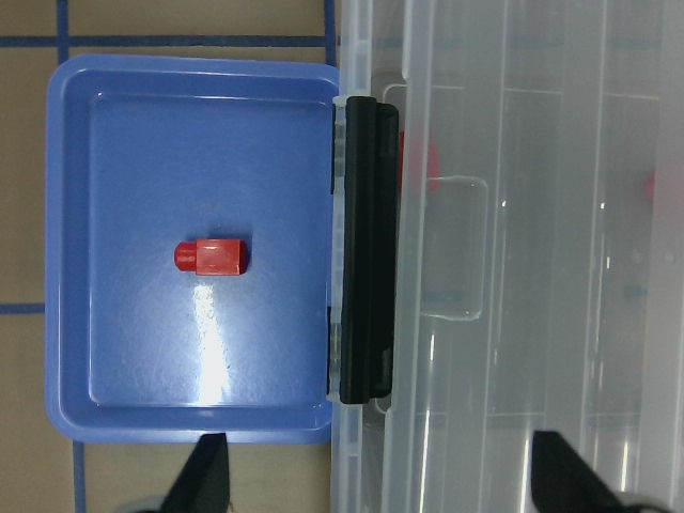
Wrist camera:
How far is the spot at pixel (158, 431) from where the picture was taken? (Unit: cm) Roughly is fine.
43 centimeters
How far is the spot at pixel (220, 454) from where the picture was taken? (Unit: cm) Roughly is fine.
13 centimeters
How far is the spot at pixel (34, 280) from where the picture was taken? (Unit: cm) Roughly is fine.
44 centimeters
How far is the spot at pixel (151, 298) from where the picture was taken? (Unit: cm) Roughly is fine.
45 centimeters
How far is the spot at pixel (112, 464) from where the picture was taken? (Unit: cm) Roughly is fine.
45 centimeters
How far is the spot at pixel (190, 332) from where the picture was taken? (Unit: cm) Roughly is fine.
45 centimeters
